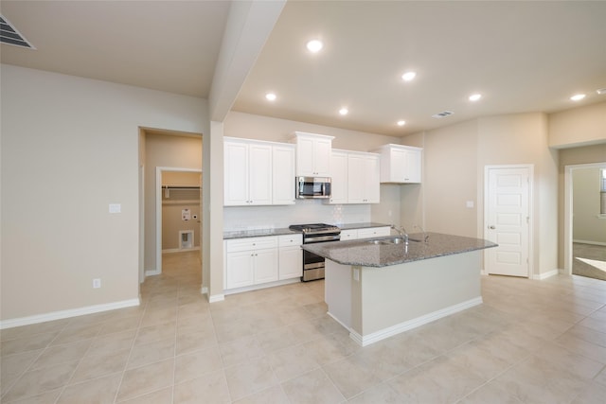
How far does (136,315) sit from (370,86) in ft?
14.1

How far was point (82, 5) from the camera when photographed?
6.23ft

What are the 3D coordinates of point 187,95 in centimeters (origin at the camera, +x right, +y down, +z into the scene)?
(-174, -160, 356)

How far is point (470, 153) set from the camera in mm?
4688

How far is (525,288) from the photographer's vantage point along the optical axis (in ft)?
12.6

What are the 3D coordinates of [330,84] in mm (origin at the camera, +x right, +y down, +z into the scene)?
(379, -1593, 3223)

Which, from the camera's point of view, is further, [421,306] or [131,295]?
[131,295]

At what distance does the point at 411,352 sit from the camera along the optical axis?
2.26m

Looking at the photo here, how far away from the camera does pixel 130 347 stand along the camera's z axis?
92.7 inches

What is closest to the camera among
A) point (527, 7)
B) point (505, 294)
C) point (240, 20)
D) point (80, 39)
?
point (240, 20)

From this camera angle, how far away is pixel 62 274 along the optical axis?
9.63 ft

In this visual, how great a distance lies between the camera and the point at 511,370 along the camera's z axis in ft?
6.63

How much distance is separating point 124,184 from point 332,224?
11.9 ft

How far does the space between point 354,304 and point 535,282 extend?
3859mm

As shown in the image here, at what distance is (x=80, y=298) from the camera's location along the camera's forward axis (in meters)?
3.01

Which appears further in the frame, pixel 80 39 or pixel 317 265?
pixel 317 265

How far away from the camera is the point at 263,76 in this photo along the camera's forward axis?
300cm

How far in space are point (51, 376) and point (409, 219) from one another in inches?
241

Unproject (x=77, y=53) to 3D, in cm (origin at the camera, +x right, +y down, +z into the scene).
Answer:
(-241, -159, 253)

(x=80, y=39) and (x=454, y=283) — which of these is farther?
(x=454, y=283)

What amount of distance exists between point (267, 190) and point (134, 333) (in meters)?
2.51

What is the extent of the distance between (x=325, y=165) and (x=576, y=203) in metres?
8.40

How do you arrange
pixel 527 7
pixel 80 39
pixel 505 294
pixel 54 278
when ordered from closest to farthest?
pixel 527 7 < pixel 80 39 < pixel 54 278 < pixel 505 294
